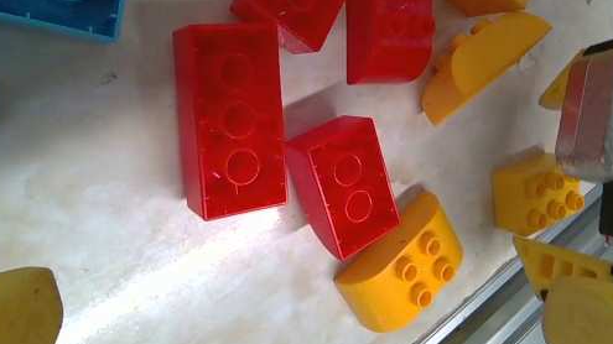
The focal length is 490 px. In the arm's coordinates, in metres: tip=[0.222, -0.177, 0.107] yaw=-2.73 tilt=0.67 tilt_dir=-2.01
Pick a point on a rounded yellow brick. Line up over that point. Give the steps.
Rounded yellow brick: pixel (401, 264)
Going straight down, the gripper lands at: (166, 205)
Gap right in the picture ≈ 0.094 m
Gap up in the picture ≈ -0.031 m
Picture right, in the arm's axes = (cos(yaw), sin(yaw)) = (cos(-2.73), sin(-2.73)) = (-0.916, -0.400)
Picture up, in the arm's axes = (-sin(yaw), cos(yaw)) = (0.400, -0.916)
Move = gap right · picture right + gap up · picture up = 0.094 · (-0.916, -0.400) + (-0.031) · (0.400, -0.916) = (-0.099, -0.009) m
Target = tip + move = (0.222, -0.177) + (-0.099, -0.009) = (0.123, -0.186) m
Distance to move = √((-0.099)² + (-0.009)²) = 0.099 m
Already lined up (within 0.02 m)? 0.099 ≥ 0.02, so no
